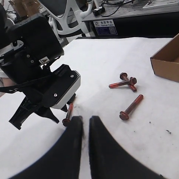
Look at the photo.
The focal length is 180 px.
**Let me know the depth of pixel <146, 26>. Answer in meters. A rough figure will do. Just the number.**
0.62

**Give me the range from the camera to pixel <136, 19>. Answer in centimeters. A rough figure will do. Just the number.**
64

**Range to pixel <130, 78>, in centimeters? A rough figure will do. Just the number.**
46

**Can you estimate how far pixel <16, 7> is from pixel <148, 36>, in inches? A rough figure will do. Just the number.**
97

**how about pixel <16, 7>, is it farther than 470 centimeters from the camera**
no

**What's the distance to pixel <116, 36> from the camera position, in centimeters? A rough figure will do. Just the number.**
75

